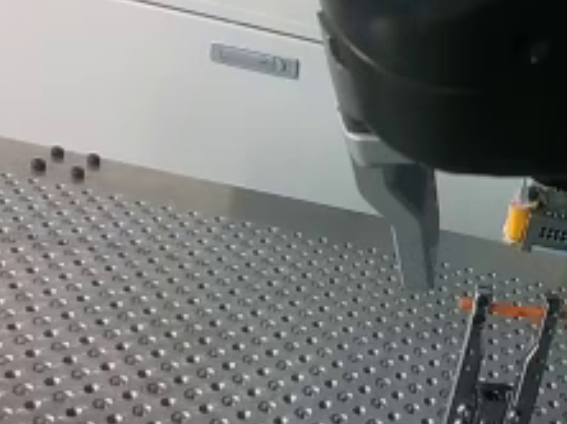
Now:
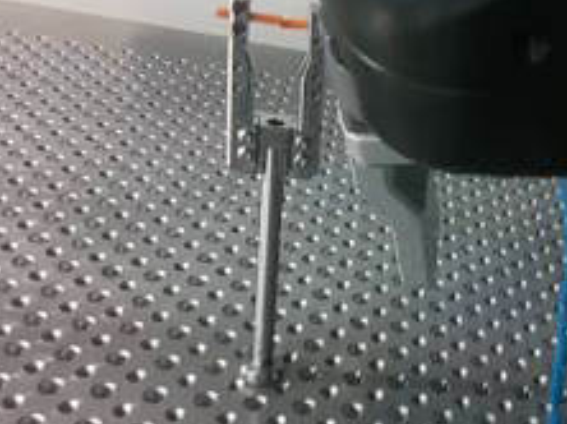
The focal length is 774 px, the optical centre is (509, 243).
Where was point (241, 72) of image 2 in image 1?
[471, 357]
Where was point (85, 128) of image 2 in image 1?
[241, 318]
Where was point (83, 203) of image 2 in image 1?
[245, 407]
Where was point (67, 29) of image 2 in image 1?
[216, 204]
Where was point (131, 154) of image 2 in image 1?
[284, 348]
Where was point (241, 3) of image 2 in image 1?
[484, 299]
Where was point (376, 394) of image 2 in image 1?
out of view
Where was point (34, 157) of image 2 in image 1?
[197, 351]
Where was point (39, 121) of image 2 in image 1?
[199, 309]
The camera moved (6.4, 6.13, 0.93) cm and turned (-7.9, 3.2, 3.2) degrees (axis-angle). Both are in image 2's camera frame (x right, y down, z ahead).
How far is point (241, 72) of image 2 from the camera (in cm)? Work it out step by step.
In image 1: (471, 357)
Lens distortion: small
With the camera's turn undone = (471, 357) rotated by (7.9, -3.2, -3.2) degrees = (432, 253)
Disparity in x = 432 − 241 = 191 px
Pixels from centre = 432 − 509 = -77 px
Depth = (focal length × move right − pixels from centre × move ahead) ÷ disparity = (774 × 6.4 − (-77) × 0.93) ÷ 191 = (4953.6 − (-71.61)) ÷ 191 = 5025.21 ÷ 191 = 26.3 cm
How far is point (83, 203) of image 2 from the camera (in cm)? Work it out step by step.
In image 1: (245, 407)
Lens distortion: small
With the camera's turn undone = (245, 407) rotated by (7.9, -3.2, -3.2) degrees = (209, 316)
Disparity in x = 209 − 83 = 126 px
Pixels from centre = 209 − 509 = -300 px
Depth = (focal length × move right − pixels from centre × move ahead) ÷ disparity = (774 × 6.4 − (-300) × 0.93) ÷ 126 = (4953.6 − (-279)) ÷ 126 = 5232.6 ÷ 126 = 41.5 cm
